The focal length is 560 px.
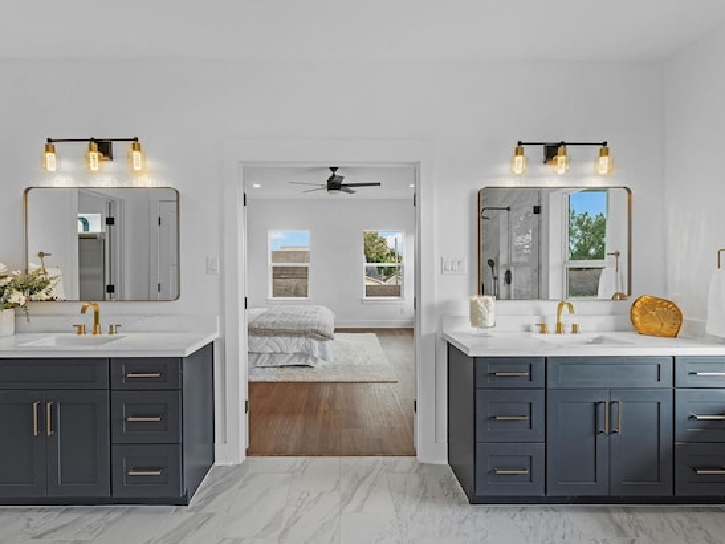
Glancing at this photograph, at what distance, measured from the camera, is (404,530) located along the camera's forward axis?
272 centimetres

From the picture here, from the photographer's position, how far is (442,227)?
11.7 feet

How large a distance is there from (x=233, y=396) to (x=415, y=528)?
1407 mm

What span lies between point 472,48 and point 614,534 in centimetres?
271

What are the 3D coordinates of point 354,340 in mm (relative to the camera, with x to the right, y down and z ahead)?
(-125, 1025, 8396)

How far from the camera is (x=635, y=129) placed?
11.8 ft

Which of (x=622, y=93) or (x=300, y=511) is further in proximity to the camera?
(x=622, y=93)

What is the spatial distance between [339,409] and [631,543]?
8.55 feet

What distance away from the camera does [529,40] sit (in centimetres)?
324

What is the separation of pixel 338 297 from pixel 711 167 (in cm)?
712

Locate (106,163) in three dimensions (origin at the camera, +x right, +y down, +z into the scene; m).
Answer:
(-1.61, -0.68, 3.44)

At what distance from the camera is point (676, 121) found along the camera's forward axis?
349 centimetres

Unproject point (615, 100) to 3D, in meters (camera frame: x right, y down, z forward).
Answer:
(1.61, -1.09, 3.60)

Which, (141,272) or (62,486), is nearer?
(62,486)

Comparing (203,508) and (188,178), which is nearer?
(203,508)

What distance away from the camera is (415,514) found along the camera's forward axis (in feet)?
9.45

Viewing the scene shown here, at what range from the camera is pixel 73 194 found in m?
3.43

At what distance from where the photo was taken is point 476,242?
3556 mm

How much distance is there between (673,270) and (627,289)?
0.95ft

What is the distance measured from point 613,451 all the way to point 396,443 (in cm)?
148

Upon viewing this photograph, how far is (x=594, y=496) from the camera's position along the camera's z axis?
2990 millimetres
